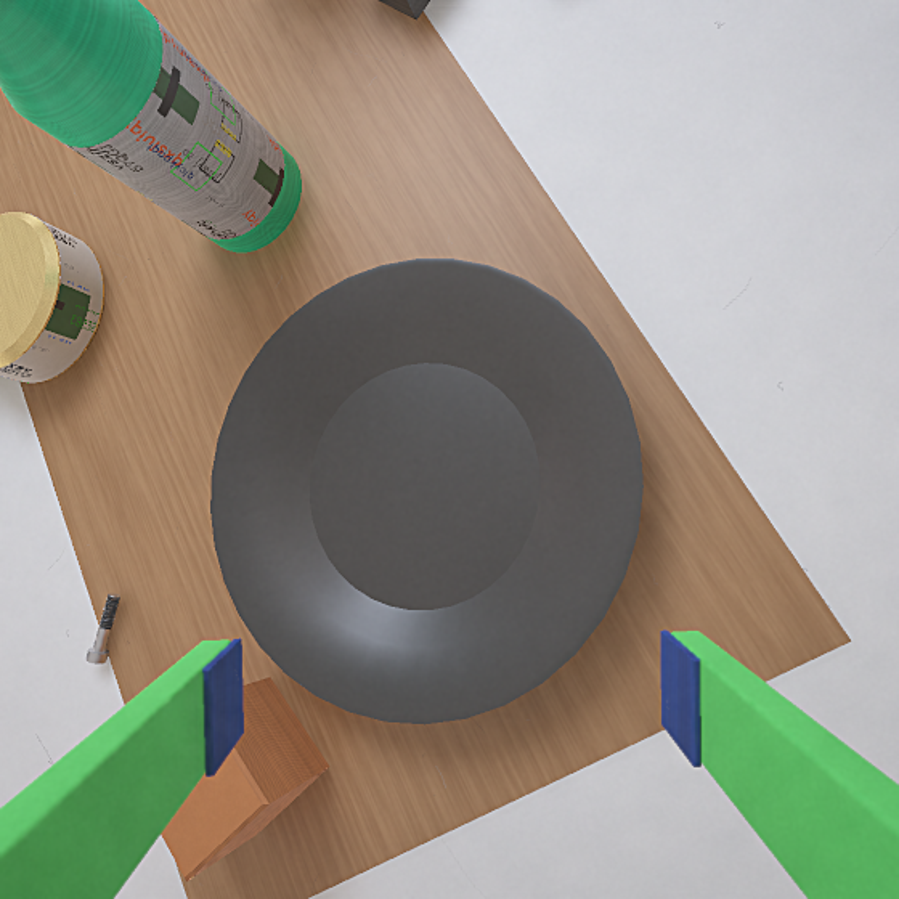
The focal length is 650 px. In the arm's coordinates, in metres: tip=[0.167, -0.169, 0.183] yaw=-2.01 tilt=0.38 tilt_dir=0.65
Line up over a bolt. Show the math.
Bolt: pixel (103, 631)
Where the gripper would land: (559, 617)
Offset right in the image: about -0.220 m
Offset up in the image: about -0.011 m
Image right, in the arm's axes = (cos(yaw), sin(yaw)) = (cos(-2.01), sin(-2.01)) = (-0.425, -0.905)
Image up, in the arm's axes = (-sin(yaw), cos(yaw)) = (0.905, -0.425)
Move = offset right * image right + offset up * image up = -0.220 * (-0.425, -0.905) + (-0.011) * (0.905, -0.425) = (0.084, 0.204) m
Target = tip + move = (0.167, -0.169) + (0.084, 0.204) = (0.251, 0.035) m
Distance to move = sqrt(0.084^2 + 0.204^2) = 0.221 m
Lined up to begin with (within 0.02 m)? 0.221 >= 0.02, so no
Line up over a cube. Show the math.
Cube: pixel (246, 782)
Where the gripper would land: (559, 617)
Offset right in the image: about -0.110 m
Offset up in the image: about -0.056 m
Image right, in the arm's axes = (cos(yaw), sin(yaw)) = (cos(-2.01), sin(-2.01)) = (-0.425, -0.905)
Image up, in the arm's axes = (-sin(yaw), cos(yaw)) = (0.905, -0.425)
Move = offset right * image right + offset up * image up = -0.110 * (-0.425, -0.905) + (-0.056) * (0.905, -0.425) = (-0.004, 0.123) m
Target = tip + move = (0.167, -0.169) + (-0.004, 0.123) = (0.163, -0.046) m
Distance to move = sqrt((-0.004)^2 + 0.123^2) = 0.123 m
Lined up to begin with (within 0.02 m)? 0.123 >= 0.02, so no
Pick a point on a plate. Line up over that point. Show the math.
Plate: pixel (426, 490)
Where the gripper would land: (559, 617)
Offset right in the image: about -0.055 m
Offset up in the image: about 0.049 m
Image right, in the arm's axes = (cos(yaw), sin(yaw)) = (cos(-2.01), sin(-2.01)) = (-0.425, -0.905)
Image up, in the arm's axes = (-sin(yaw), cos(yaw)) = (0.905, -0.425)
Move = offset right * image right + offset up * image up = -0.055 * (-0.425, -0.905) + 0.049 * (0.905, -0.425) = (0.068, 0.029) m
Target = tip + move = (0.167, -0.169) + (0.068, 0.029) = (0.235, -0.140) m
Distance to move = sqrt(0.068^2 + 0.029^2) = 0.074 m
Lined up to begin with (within 0.02 m)? 0.074 >= 0.02, so no
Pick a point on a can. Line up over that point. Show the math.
Can: pixel (45, 299)
Where the gripper would land: (559, 617)
Offset right in the image: about -0.242 m
Offset up in the image: about 0.149 m
Image right, in the arm's axes = (cos(yaw), sin(yaw)) = (cos(-2.01), sin(-2.01)) = (-0.425, -0.905)
Image up, in the arm's axes = (-sin(yaw), cos(yaw)) = (0.905, -0.425)
Move = offset right * image right + offset up * image up = -0.242 * (-0.425, -0.905) + 0.149 * (0.905, -0.425) = (0.238, 0.156) m
Target = tip + move = (0.167, -0.169) + (0.238, 0.156) = (0.405, -0.013) m
Distance to move = sqrt(0.238^2 + 0.156^2) = 0.285 m
Lined up to begin with (within 0.02 m)? 0.285 >= 0.02, so no
